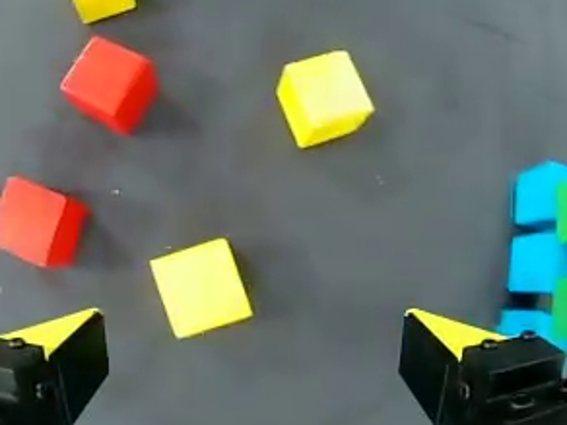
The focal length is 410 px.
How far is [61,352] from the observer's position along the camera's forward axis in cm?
7.8

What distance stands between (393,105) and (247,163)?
80mm

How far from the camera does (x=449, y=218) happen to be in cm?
19.4

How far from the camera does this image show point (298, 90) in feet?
0.53

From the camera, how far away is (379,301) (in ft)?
0.60

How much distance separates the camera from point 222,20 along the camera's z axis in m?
0.20

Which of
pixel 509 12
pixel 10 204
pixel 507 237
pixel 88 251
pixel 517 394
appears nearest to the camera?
pixel 517 394

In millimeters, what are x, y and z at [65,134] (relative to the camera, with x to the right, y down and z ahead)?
(-106, -36, 177)

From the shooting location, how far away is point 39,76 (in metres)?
0.18

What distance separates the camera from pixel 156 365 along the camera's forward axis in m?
0.17

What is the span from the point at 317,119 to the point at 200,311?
3.42 inches

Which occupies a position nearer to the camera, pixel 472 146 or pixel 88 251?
pixel 88 251

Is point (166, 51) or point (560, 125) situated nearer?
point (166, 51)

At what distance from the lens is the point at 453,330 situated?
9.2 centimetres

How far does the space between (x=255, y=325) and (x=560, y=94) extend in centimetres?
23.4

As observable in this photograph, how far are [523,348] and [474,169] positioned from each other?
5.68 inches

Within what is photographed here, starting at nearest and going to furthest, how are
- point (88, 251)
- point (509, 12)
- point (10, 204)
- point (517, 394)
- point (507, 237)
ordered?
point (517, 394)
point (10, 204)
point (88, 251)
point (507, 237)
point (509, 12)

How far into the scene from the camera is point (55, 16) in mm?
185

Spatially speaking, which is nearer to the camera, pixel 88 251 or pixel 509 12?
pixel 88 251

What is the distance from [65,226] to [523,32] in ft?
0.94

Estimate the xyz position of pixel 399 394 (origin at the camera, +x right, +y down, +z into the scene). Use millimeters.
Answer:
(55, 88, 177)

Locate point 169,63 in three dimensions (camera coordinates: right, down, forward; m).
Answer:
(-0.056, -0.074, 0.188)

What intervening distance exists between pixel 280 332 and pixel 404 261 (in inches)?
2.61
